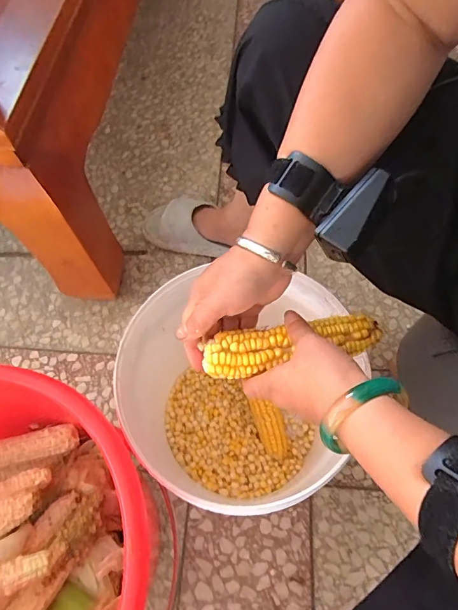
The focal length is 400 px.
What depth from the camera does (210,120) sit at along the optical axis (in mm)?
929

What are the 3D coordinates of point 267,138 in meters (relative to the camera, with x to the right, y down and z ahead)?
(0.038, -0.165, 0.390)

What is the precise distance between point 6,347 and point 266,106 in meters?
0.59

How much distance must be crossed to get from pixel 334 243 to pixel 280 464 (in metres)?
0.39

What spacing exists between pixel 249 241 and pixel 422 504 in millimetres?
206

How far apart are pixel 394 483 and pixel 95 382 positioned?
1.772 feet

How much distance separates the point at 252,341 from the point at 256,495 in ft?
1.00

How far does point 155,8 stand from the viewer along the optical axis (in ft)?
3.58

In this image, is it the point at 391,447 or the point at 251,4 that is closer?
the point at 391,447

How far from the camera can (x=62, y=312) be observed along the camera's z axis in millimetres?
716

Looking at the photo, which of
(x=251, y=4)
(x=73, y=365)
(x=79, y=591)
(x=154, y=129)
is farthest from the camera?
(x=251, y=4)

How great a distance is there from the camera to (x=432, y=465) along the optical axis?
20.5cm

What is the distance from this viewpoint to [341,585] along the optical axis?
0.52 metres

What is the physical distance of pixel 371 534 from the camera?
549mm

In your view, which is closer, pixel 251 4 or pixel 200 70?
pixel 200 70

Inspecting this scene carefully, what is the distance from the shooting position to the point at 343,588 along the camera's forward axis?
523 millimetres

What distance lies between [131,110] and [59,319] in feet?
1.80

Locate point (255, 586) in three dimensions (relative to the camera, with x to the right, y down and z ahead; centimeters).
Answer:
(3.5, 37.2, 52.2)

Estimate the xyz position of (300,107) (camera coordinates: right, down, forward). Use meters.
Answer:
(0.056, -0.154, 0.308)

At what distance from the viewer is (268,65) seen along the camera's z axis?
0.35 meters

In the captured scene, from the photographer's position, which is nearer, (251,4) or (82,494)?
(82,494)

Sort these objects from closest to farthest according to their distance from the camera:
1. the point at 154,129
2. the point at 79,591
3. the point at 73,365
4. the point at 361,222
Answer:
1. the point at 361,222
2. the point at 79,591
3. the point at 73,365
4. the point at 154,129

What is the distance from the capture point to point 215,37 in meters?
1.05
